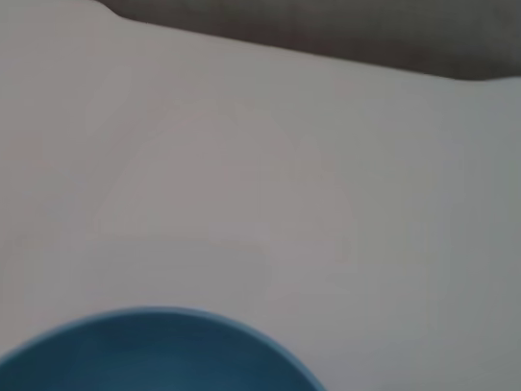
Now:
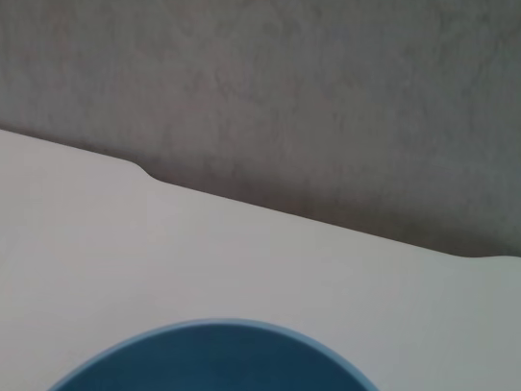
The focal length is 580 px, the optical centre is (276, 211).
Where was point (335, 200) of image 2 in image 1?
[328, 28]
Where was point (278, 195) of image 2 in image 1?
[263, 27]
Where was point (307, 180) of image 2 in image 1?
[295, 6]
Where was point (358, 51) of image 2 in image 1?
out of view
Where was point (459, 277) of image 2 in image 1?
[467, 104]
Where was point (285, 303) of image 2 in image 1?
[275, 143]
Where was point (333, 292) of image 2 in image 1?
[328, 129]
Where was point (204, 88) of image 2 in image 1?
out of view
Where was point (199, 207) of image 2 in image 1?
[175, 46]
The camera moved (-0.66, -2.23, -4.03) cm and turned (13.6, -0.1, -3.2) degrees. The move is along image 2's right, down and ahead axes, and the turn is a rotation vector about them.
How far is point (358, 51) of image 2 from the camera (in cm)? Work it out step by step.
Match in image 1: out of view, so can't triangulate
Depth by eye ≈ 49.9 cm
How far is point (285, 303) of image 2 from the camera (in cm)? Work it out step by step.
Match in image 1: (275, 143)
Lens distortion: small
With the camera's turn undone = (275, 143) rotated by (-13.6, 0.1, 3.2) degrees = (276, 281)
Shift in y = 281 - 303 = -22 px
Pixels from centre = 281 - 211 = 70 px
Depth = (focal length · move down - pixels from centre · move ahead) / shift = (580 · (-2.23) - 70 · (-4.03)) / (-22) = (-1293.4 - (-282.1)) / (-22) = -1011.3 / (-22) = 46.0 cm
